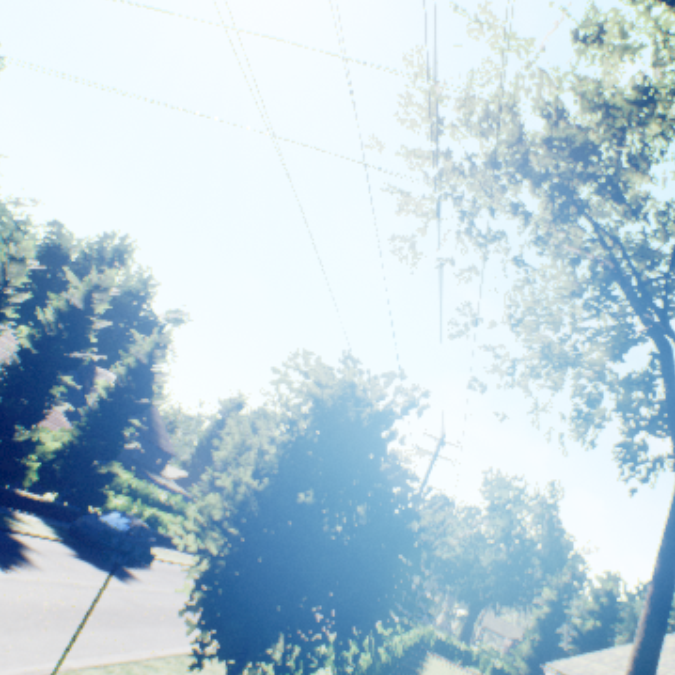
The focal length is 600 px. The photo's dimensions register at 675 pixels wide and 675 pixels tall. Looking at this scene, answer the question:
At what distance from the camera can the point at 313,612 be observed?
8.40 m

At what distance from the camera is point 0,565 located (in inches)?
664

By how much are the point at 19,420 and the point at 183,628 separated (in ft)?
43.3

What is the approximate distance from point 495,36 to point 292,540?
11217mm

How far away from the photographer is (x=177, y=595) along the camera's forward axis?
24.6m

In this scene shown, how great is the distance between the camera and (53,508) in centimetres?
2917

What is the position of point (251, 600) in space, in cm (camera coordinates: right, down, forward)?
(-102, 327, 763)

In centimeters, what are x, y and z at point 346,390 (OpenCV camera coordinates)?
(20, 83, 942)

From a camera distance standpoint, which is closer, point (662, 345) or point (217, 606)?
point (217, 606)

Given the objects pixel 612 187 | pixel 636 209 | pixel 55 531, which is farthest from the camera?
pixel 55 531

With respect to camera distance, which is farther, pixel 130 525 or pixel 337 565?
pixel 130 525

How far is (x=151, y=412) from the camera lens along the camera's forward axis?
77.7 metres

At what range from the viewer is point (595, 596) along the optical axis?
56.7 meters

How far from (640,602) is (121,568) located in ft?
213

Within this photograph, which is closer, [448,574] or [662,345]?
[662,345]

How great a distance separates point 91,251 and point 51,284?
21.5ft

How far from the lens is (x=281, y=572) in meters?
8.04

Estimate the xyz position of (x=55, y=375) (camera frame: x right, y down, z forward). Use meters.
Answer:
(-11.80, 1.62, 27.00)

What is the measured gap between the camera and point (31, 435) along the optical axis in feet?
90.3

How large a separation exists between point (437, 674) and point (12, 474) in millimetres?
29596

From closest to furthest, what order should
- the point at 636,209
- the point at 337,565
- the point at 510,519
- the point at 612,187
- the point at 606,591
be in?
the point at 337,565
the point at 612,187
the point at 636,209
the point at 606,591
the point at 510,519

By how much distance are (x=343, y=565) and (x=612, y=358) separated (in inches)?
502

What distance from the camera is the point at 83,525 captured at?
1019 inches
